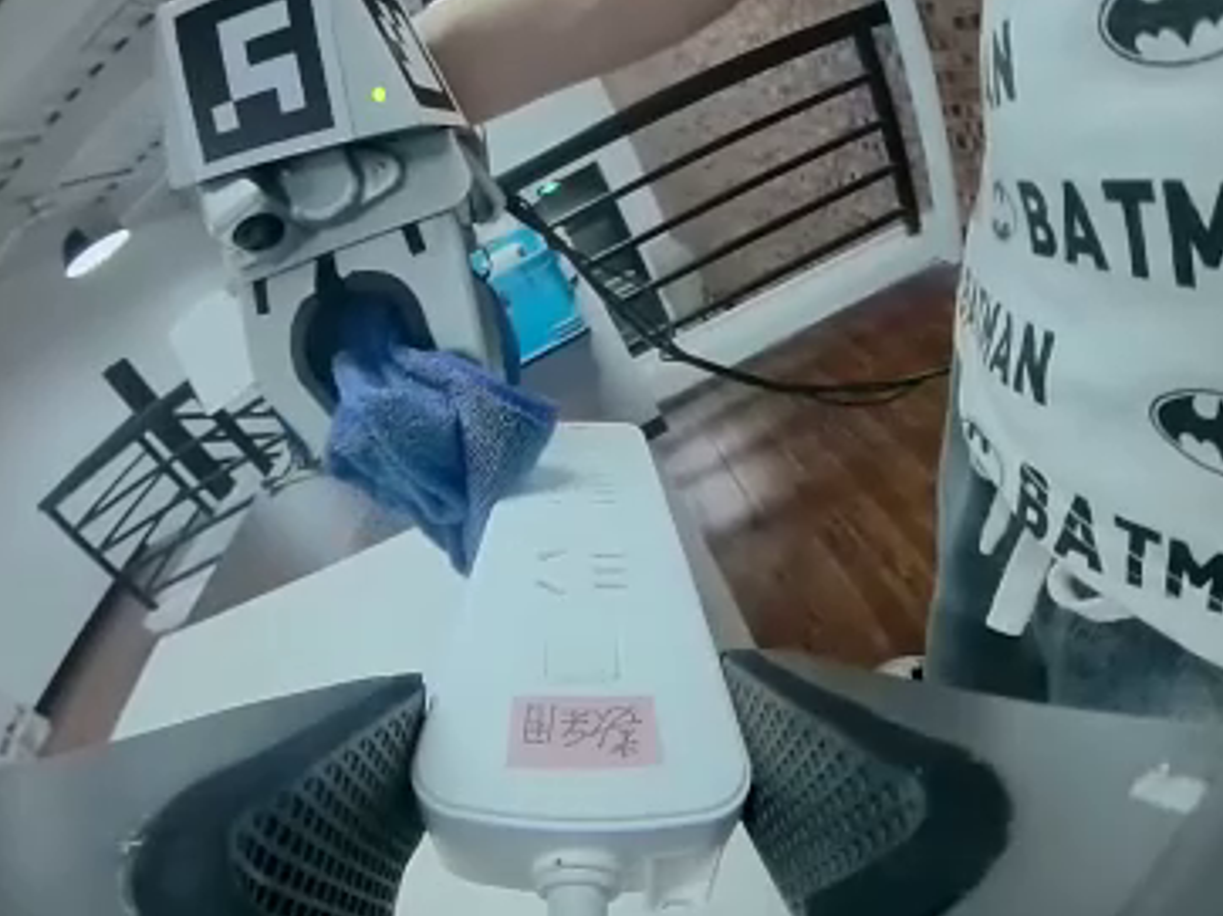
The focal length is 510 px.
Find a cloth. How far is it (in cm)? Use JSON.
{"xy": [430, 437], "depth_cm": 15.3}
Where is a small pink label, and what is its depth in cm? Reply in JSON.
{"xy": [559, 731], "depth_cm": 8.8}
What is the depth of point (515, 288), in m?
0.742
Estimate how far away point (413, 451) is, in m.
0.153
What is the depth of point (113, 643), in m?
2.319
